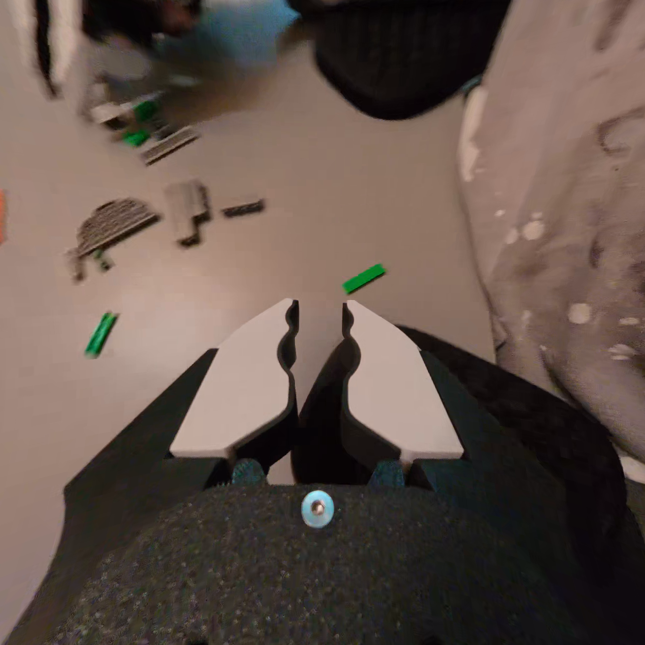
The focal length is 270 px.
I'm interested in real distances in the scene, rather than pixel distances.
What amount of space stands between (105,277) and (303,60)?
25.1cm

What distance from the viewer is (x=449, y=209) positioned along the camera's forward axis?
206 mm

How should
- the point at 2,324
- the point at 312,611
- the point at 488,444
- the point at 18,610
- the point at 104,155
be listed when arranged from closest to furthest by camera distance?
the point at 312,611 → the point at 488,444 → the point at 18,610 → the point at 2,324 → the point at 104,155

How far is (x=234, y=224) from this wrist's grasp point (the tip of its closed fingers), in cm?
11.4

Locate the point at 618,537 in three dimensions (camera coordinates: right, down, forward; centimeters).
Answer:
(15.6, 11.3, 14.3)

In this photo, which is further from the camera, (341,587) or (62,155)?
(62,155)

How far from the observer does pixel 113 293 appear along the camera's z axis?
0.653ft

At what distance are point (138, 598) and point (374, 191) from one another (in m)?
0.233

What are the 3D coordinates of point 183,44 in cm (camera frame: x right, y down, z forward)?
(-12.9, -25.8, 25.1)

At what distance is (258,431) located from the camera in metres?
0.066

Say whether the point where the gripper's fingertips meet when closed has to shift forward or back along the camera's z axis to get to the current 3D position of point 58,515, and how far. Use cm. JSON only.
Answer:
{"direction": "forward", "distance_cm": 2.4}

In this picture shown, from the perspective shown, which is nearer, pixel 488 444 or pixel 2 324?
pixel 488 444

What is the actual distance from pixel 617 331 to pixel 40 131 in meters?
0.440

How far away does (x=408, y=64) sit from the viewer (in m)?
0.213

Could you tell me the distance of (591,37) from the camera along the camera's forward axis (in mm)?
129

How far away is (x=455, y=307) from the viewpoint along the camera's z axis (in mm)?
189

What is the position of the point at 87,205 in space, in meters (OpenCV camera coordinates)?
(-0.188, -0.093, 0.216)

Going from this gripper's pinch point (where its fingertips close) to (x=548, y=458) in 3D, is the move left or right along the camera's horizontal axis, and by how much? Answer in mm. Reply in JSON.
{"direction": "right", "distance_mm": 125}

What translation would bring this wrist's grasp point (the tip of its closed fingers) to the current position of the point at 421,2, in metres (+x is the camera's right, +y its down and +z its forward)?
(0.084, -0.260, 0.084)

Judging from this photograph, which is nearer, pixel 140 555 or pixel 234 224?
pixel 140 555

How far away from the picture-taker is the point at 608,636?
0.040 meters

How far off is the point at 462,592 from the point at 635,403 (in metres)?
0.208

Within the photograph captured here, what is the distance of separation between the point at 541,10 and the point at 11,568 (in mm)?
451

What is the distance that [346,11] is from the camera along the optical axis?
229 mm

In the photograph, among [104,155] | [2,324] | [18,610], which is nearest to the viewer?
[18,610]

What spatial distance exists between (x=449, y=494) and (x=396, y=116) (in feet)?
0.874

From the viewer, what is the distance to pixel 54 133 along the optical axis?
0.233 metres
